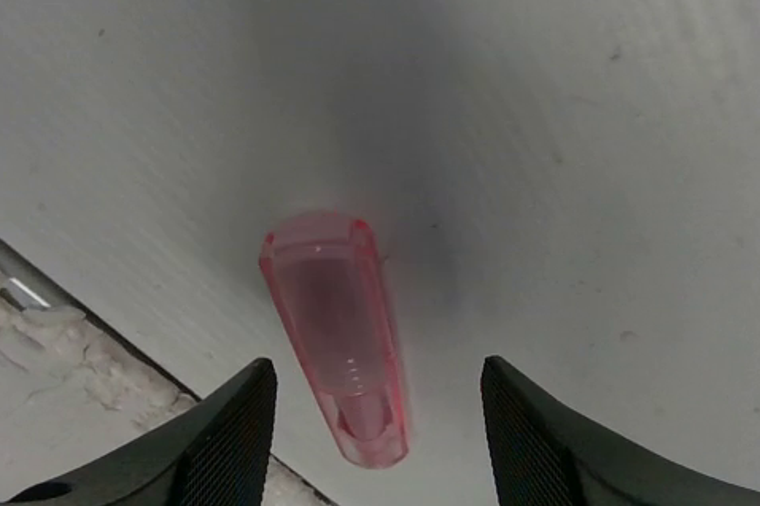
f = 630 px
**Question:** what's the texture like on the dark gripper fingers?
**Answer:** they're covered in fine parallel ridges.

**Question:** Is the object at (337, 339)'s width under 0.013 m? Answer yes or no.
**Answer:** no

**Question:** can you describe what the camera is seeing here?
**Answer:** a small see-through pink plastic piece, a bit like a cap, is lying on a pale grey-white surface. two dark gripper fingers reach in from the bottom on either side of it. at the lower left there's a metallic strip and a rough, whitish edge.

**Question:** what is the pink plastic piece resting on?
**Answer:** a pale grey-white surface

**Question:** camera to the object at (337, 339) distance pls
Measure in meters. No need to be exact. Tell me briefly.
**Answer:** The camera depth at the object at (337, 339) is 0.15 m.

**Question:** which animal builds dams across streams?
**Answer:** a beaver

